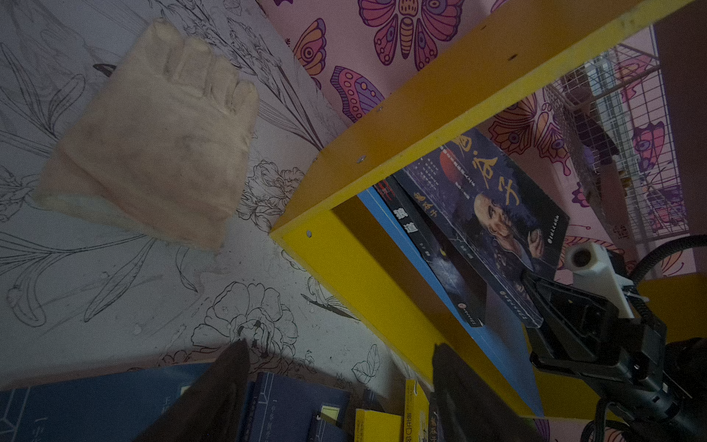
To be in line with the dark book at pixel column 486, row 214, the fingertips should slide 149 millimeters right.
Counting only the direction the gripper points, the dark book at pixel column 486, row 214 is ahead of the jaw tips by 159 millimeters.
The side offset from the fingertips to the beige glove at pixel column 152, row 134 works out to 173 millimeters left.
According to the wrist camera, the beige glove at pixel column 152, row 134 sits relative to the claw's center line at 47 millimeters up.
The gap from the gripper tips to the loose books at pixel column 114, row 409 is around 168 millimeters.
